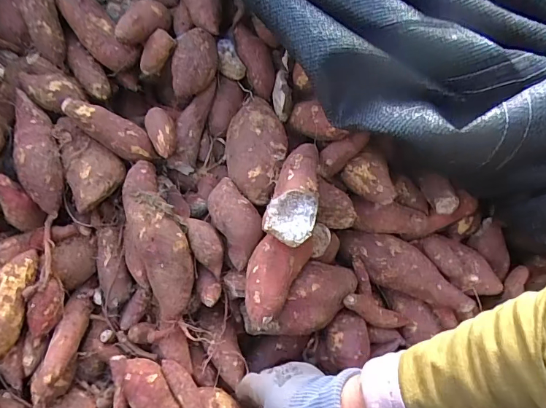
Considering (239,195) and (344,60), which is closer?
(344,60)

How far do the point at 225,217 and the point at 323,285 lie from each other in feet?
0.51

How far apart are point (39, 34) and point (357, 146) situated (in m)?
0.44

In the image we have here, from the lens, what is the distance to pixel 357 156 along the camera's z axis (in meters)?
0.56

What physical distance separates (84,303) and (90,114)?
0.784ft

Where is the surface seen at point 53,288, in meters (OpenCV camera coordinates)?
(-0.261, 0.101, 0.487)

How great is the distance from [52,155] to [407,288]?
0.50 meters

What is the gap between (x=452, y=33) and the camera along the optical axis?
45.7cm

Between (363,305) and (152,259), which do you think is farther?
(363,305)

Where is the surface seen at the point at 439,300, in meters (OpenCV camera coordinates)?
(0.231, 0.134, 0.566)

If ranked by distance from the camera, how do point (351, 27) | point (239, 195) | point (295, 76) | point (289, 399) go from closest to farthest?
point (289, 399) → point (351, 27) → point (239, 195) → point (295, 76)

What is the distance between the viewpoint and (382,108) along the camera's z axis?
0.45 metres

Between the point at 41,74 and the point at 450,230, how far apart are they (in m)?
0.62

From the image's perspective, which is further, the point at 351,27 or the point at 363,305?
the point at 363,305

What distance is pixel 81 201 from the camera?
1.626ft

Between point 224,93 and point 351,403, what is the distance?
43.6 centimetres

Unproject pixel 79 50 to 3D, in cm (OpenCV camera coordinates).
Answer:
(-26.5, -21.0, 55.9)

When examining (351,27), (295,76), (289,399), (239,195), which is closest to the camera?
(289,399)

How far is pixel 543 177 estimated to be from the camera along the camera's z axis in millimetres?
461

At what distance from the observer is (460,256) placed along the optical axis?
0.59 m

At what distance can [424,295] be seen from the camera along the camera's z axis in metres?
0.57

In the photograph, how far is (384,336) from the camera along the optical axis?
591 millimetres

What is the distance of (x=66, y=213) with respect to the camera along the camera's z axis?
529 mm
